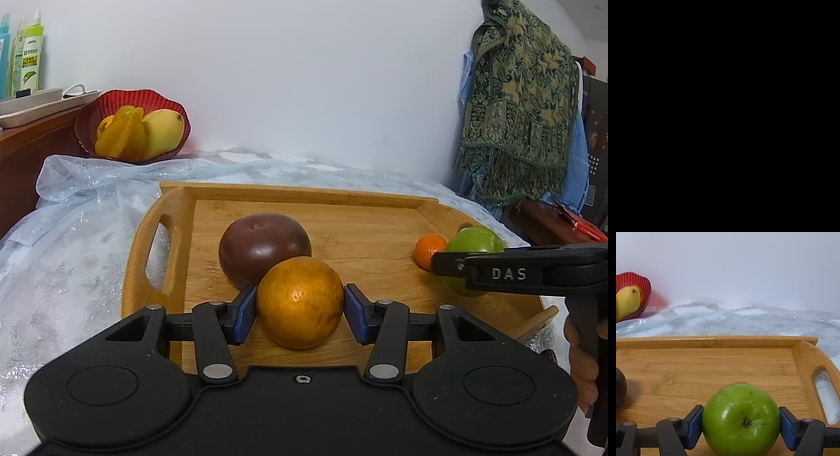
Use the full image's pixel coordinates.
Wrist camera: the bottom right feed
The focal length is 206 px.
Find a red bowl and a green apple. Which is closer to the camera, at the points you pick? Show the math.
Red bowl: pixel (644, 286), depth ~ 51.9 cm
Green apple: pixel (741, 421), depth ~ 11.1 cm
Compare the depths: 11.1 < 51.9
Closer: green apple
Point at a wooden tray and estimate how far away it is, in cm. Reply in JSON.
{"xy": [677, 360], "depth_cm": 29.2}
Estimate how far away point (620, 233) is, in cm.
50.8
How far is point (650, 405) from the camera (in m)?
0.219
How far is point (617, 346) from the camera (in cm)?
32.3
